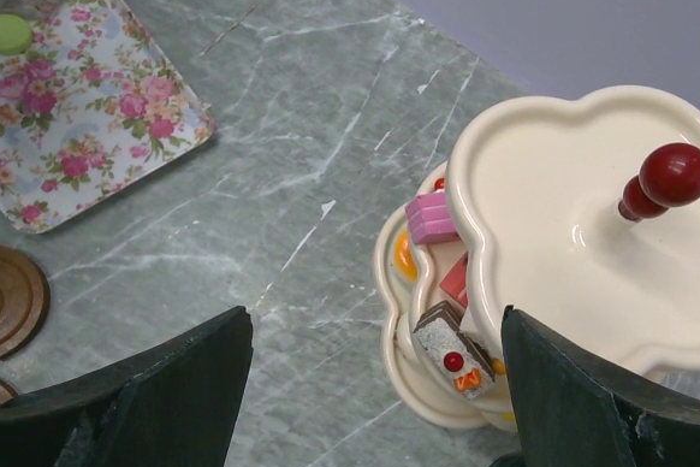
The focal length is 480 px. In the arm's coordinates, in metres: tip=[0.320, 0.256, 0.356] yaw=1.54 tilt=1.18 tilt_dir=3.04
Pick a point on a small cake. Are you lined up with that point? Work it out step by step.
Small cake: at (460, 359)
Going straight down, the gripper lands at: (334, 379)
Gap right in the image: about 0.078 m
Gap up in the image: about 0.005 m
Image right, in the arm's axes = (cos(yaw), sin(yaw)) = (cos(1.54), sin(1.54)) = (0.031, 1.000)
Image up, in the arm's axes = (-sin(yaw), cos(yaw)) = (-1.000, 0.031)
Move = gap right * image right + gap up * image up = 0.078 * (0.031, 1.000) + 0.005 * (-1.000, 0.031) = (-0.003, 0.078) m
Goal = tip + move = (0.320, 0.256) + (-0.003, 0.078) = (0.317, 0.334) m
Length of the move = sqrt((-0.003)^2 + 0.078^2) = 0.078 m
Lined up (within 0.02 m)? 0.078 >= 0.02, so no
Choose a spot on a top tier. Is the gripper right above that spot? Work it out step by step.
Top tier: at (665, 291)
Going straight down, the gripper lands at: (334, 379)
Gap right in the image: about 0.181 m
Gap up in the image: about 0.038 m
Image right, in the arm's axes = (cos(yaw), sin(yaw)) = (cos(1.54), sin(1.54)) = (0.031, 1.000)
Image up, in the arm's axes = (-sin(yaw), cos(yaw)) = (-1.000, 0.031)
Move = gap right * image right + gap up * image up = 0.181 * (0.031, 1.000) + 0.038 * (-1.000, 0.031) = (-0.032, 0.182) m
Goal = tip + move = (0.320, 0.256) + (-0.032, 0.182) = (0.288, 0.438) m
Length of the move = sqrt((-0.032)^2 + 0.182^2) = 0.185 m
Lined up (within 0.02 m)? 0.185 >= 0.02, so no
